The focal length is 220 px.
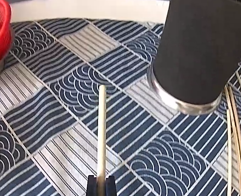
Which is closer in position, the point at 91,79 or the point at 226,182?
the point at 226,182

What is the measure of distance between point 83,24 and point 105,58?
0.103 m

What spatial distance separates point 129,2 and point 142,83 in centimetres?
26.0

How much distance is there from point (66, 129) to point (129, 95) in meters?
0.096

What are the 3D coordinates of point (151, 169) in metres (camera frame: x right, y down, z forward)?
(0.036, 0.078, 0.233)

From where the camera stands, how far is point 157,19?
45.0 cm

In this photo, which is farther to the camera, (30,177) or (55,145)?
(55,145)

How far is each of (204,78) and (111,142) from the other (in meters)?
0.134

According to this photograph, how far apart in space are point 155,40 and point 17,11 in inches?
13.50

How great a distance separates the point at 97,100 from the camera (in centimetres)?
28.5

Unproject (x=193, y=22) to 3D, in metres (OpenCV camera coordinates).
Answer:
(0.075, -0.078, 0.205)

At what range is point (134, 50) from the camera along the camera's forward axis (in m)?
0.359

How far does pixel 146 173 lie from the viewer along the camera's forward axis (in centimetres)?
23.0

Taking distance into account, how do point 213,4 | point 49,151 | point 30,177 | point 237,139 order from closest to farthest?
point 213,4, point 30,177, point 49,151, point 237,139

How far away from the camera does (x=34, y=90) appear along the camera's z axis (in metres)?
0.288

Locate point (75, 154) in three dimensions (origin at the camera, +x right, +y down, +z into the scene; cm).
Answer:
(-5.0, 6.3, 23.4)

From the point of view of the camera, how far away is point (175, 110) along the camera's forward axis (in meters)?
0.289

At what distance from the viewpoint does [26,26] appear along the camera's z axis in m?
0.374

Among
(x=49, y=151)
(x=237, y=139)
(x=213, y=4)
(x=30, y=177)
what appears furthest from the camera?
(x=237, y=139)

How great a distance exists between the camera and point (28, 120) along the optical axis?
0.842 ft

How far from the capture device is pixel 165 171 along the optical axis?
23.3 centimetres

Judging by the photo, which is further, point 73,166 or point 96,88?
point 96,88

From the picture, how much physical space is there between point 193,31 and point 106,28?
21.2 cm
